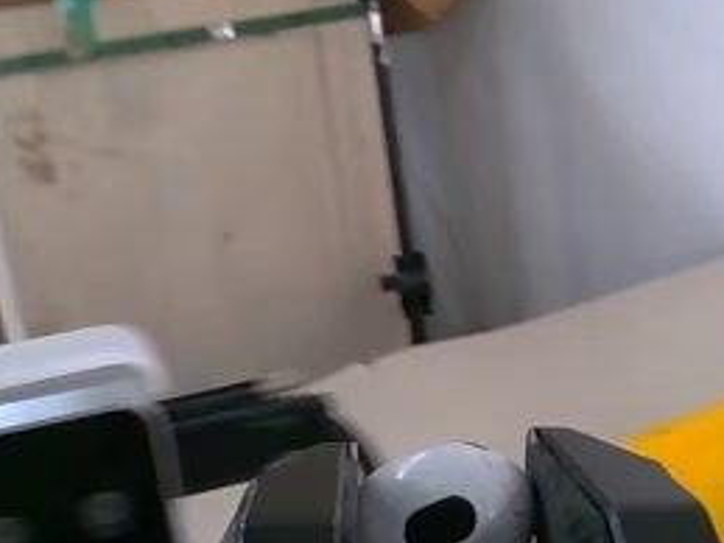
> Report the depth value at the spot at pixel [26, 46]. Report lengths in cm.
111.5
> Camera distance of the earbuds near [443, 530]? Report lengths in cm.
9.4
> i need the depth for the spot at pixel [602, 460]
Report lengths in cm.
8.8
